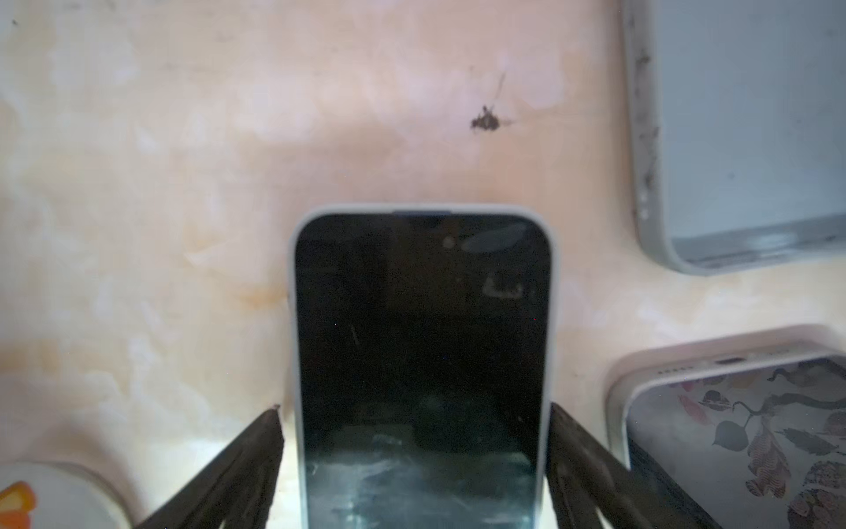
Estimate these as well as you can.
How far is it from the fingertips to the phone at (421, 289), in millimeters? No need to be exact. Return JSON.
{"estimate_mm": 44}
